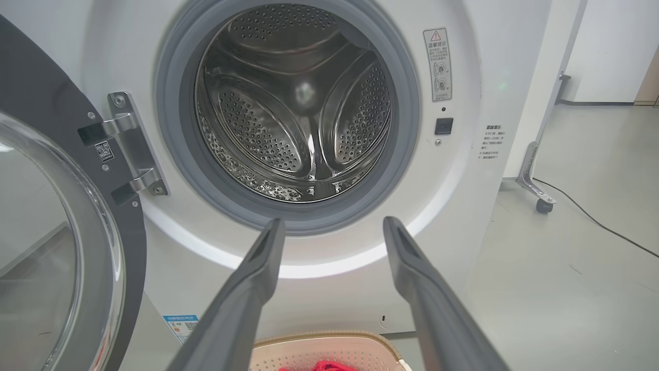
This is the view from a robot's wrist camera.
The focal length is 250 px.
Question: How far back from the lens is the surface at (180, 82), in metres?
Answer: approximately 0.270 m

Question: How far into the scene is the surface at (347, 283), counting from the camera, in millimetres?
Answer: approximately 408 mm

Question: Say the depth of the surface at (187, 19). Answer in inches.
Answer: approximately 9.5 in

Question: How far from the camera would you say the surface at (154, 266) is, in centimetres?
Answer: approximately 35.9 cm

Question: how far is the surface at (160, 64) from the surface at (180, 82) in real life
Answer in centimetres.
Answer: approximately 2.5 cm

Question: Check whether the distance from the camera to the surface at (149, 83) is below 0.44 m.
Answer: yes

